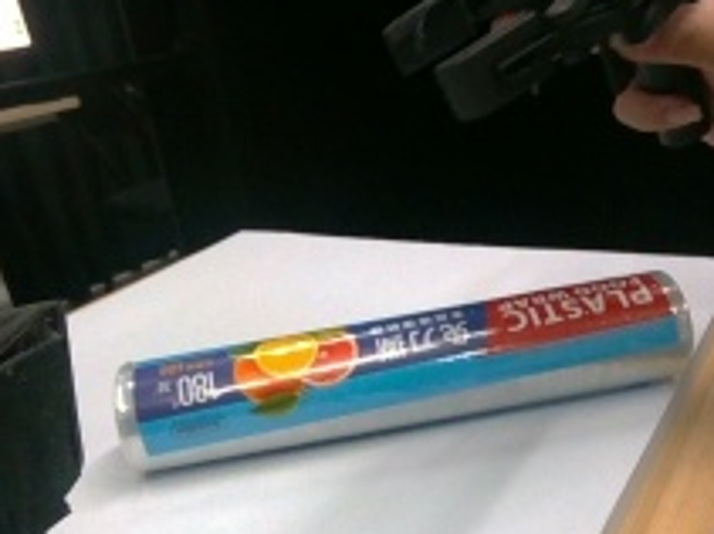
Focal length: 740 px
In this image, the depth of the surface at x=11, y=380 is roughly 3 inches.
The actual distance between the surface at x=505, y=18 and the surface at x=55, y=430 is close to 12 inches.
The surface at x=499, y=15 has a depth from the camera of 13 inches.
